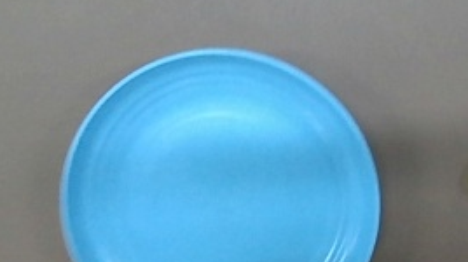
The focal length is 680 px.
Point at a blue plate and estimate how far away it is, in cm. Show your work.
Pixel: (220, 180)
Edges: (61, 203), (379, 203)
Apparent size = 379 - 61 = 318 px
Real size ≈ 19.6 cm
Distance from the camera = focal length * real size / apparent size = 680 * 19.6 / 318 = 41.9 cm
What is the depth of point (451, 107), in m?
0.422
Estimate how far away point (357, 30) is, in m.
0.411
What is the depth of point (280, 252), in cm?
44.2
